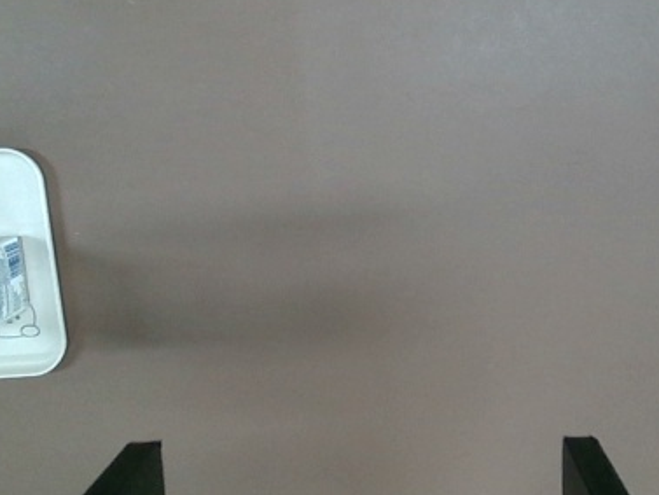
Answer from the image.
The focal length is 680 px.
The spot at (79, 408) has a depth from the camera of 0.71 m.
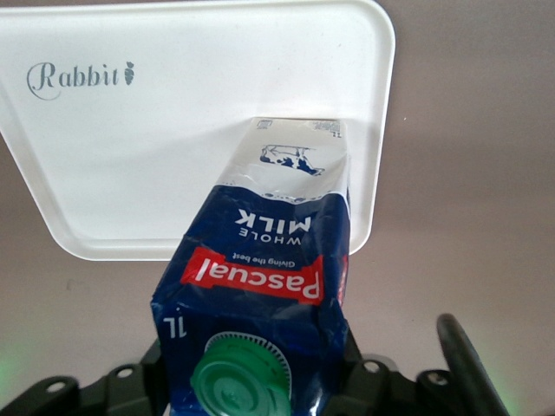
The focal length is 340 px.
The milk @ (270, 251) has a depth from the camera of 0.13 m.
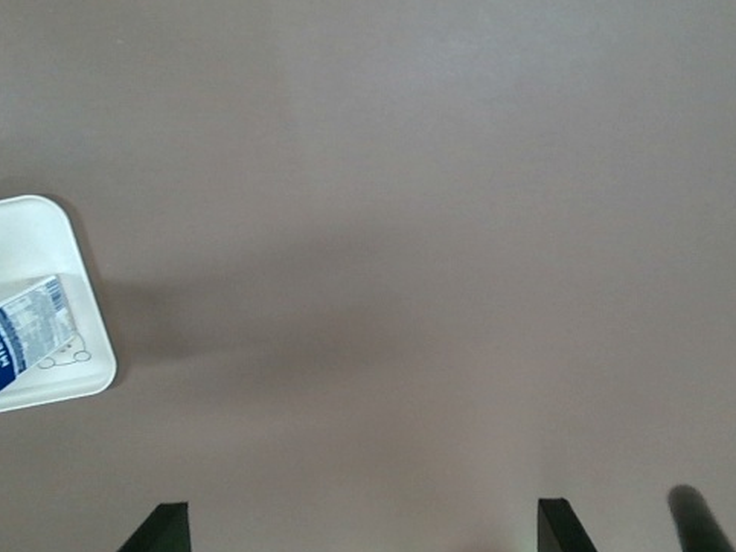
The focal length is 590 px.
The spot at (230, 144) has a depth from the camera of 0.60 m.
